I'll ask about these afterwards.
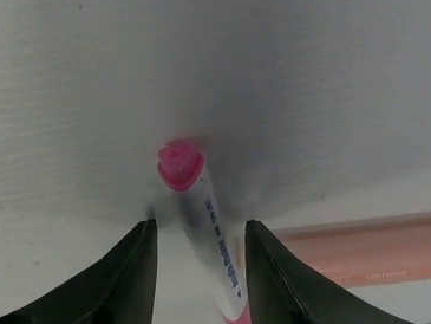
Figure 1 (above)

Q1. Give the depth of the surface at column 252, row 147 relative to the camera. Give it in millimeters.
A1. The camera is 131 millimeters from the surface at column 252, row 147.

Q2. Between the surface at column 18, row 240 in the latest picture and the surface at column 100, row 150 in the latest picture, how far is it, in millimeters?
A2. Best guess: 53 millimeters.

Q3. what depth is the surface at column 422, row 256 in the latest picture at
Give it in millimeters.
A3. Estimated at 163 millimeters.

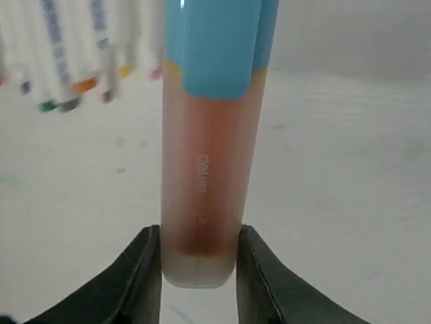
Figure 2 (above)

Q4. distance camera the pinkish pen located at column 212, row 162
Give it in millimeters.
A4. Approximately 113 millimeters.

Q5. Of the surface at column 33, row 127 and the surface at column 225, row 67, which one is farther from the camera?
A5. The surface at column 33, row 127 lies farther out.

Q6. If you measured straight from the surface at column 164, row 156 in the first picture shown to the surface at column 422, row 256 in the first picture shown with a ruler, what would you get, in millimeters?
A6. That's roughly 99 millimeters.

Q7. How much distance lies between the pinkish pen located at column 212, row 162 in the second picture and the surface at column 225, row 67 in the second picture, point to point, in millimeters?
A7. Somewhere around 26 millimeters.

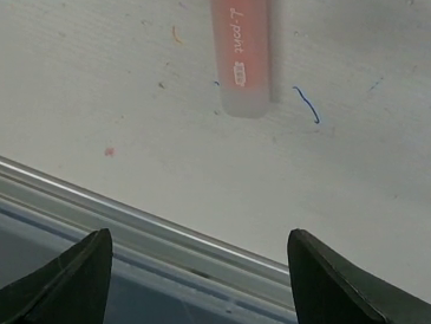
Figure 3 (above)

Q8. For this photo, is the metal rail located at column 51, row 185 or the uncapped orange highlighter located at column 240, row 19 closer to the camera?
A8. Going with the uncapped orange highlighter.

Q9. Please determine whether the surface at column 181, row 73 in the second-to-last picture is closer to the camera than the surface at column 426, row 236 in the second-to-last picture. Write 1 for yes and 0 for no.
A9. 1

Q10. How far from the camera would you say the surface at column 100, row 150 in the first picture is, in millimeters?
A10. Its depth is about 127 millimeters.

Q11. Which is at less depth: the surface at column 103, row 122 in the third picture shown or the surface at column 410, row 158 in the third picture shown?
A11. Looks like the surface at column 410, row 158 in the third picture shown.

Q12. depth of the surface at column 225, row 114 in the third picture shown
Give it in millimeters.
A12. Estimated at 244 millimeters.

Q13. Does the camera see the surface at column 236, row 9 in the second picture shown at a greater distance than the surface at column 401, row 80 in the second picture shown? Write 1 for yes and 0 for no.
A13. 0

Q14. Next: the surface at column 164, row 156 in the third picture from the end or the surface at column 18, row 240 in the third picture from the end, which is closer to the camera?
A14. That's the surface at column 164, row 156 in the third picture from the end.

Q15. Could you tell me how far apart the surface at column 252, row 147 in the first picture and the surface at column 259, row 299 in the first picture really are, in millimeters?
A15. Just about 41 millimeters.

